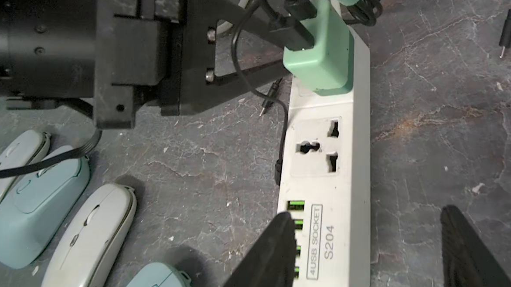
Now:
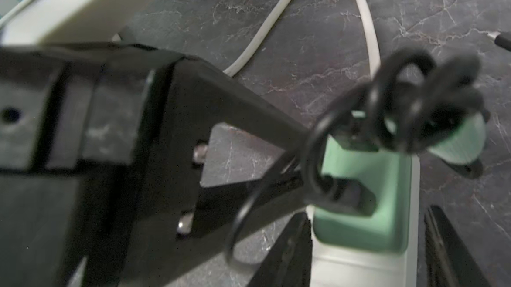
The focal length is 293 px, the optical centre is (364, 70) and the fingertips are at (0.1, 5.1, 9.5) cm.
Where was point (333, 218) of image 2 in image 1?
[297, 65]
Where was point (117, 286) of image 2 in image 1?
[179, 106]
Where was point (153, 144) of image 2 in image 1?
[184, 27]
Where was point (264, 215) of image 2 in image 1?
[262, 80]
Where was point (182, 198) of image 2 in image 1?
[205, 61]
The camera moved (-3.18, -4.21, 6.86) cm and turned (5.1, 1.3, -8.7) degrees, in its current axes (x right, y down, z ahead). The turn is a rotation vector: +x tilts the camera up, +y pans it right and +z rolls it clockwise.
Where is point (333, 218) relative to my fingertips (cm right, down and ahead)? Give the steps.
Match in image 1: (297, 65)
Lens distortion: small, but non-square pixels can throw off triangulation
Estimated depth ≈ 9.9 cm
Right of the camera ≈ -1.0 cm
Down from the camera ≈ 4.7 cm
From the fingertips = (right, down, depth) − fingertips = (-1.0, 4.7, 9.9) − (0.1, 5.1, 9.5) = (-1.1, -0.4, 0.4) cm
Between the fingers? maybe
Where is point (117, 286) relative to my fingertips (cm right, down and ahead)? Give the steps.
Match in image 1: (179, 106)
Lens distortion: small
Without the rotation = (179, 106) rotated by (-5.1, -1.3, 8.7) degrees = (162, 104)
Parallax in y = 104 − 286 = -182 px
Pixels from centre = 104 − 70 = 34 px
Depth = (focal length × move down − pixels from centre × move ahead) / parallax = (293 × (-4.21) − 34 × 6.86) / (-182) = (-1233.53 − 233.24) / (-182) = -1466.77 / (-182) = 8.1 cm
Right of the camera ≈ -6.9 cm
Down from the camera ≈ 5.7 cm
From the fingertips = (right, down, depth) − fingertips = (-6.9, 5.7, 8.1) − (0.1, 5.1, 9.5) = (-7.0, 0.6, -1.4) cm
Between the fingers? no
